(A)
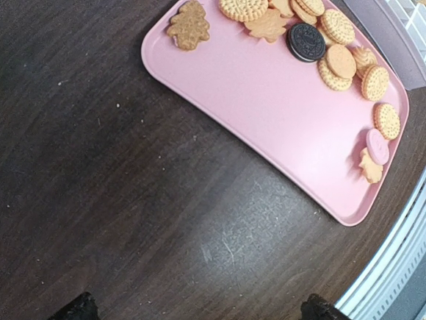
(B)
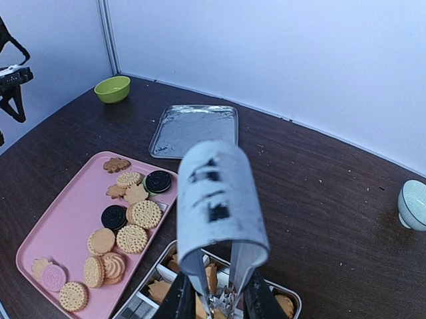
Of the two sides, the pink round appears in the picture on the left.
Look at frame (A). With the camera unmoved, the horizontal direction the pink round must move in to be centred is left.
